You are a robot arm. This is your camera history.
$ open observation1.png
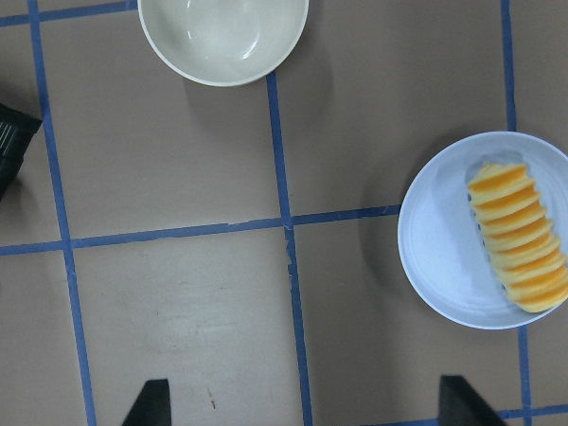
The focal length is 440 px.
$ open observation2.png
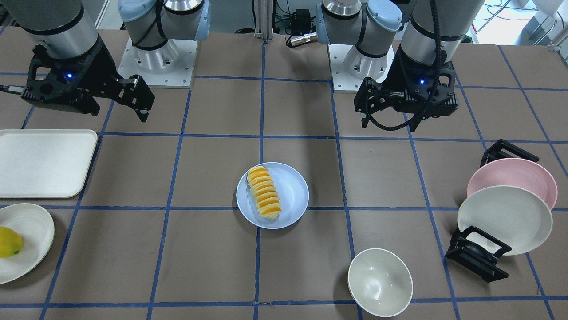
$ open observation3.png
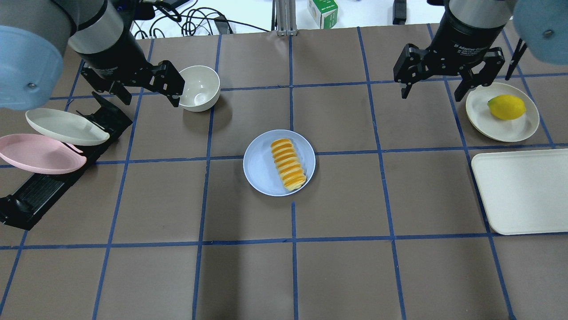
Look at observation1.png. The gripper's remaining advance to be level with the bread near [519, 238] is 26.6 centimetres.
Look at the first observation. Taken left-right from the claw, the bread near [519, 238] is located 23.1 centimetres to the right.
